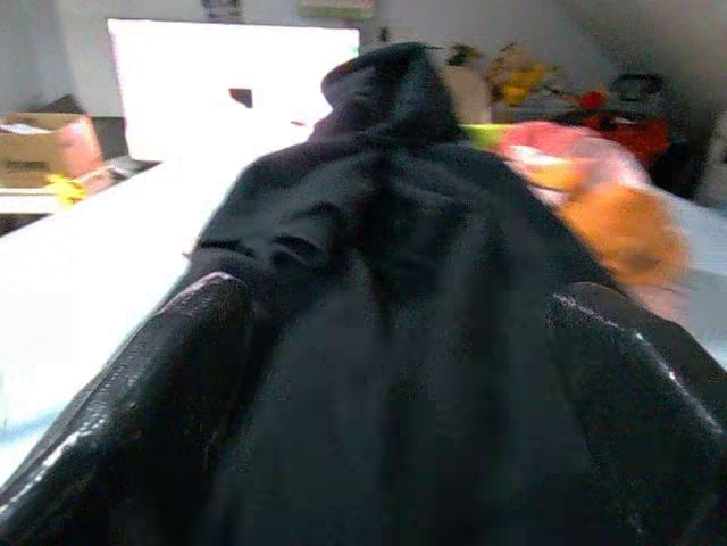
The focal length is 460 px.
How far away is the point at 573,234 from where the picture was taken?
9.53 inches

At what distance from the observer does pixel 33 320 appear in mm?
280

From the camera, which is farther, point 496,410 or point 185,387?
point 496,410

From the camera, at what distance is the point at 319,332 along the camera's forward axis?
196 millimetres

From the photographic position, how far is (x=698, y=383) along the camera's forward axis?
63 mm

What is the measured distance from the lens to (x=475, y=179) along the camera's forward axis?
0.924 feet

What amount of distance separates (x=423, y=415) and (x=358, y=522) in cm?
4.1

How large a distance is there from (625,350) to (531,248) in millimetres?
171

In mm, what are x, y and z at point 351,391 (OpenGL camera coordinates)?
(-4, -46, -172)

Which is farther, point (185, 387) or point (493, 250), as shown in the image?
point (493, 250)

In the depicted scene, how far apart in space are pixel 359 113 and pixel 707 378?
12.22 inches

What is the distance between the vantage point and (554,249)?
23.5 cm

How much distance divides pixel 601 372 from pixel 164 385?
7.2cm

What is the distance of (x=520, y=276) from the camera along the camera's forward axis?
0.733 feet

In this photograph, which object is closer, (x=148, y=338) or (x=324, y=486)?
(x=148, y=338)

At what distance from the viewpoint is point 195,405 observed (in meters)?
0.07

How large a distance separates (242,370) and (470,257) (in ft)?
0.51

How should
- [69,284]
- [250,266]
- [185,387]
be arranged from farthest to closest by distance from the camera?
[69,284] > [250,266] > [185,387]

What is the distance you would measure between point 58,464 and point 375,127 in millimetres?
309

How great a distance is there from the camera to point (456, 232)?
0.24 m

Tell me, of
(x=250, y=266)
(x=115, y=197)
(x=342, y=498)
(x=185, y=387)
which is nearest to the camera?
(x=185, y=387)

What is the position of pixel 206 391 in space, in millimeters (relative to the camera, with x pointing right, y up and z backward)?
(-26, -20, -75)

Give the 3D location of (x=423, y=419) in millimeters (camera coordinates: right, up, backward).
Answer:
(21, -52, -160)
